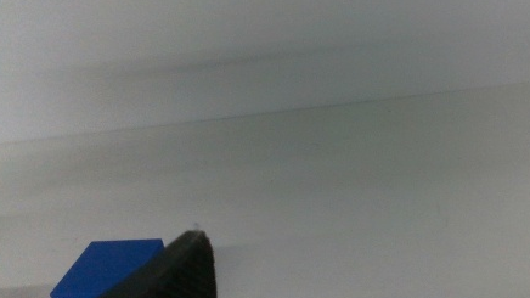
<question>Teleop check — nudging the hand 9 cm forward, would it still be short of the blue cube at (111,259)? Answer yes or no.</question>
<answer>yes</answer>
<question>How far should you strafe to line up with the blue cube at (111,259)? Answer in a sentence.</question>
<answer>I need to move sideways to line up with the blue cube at (111,259), and the move is 15.9 cm left.</answer>
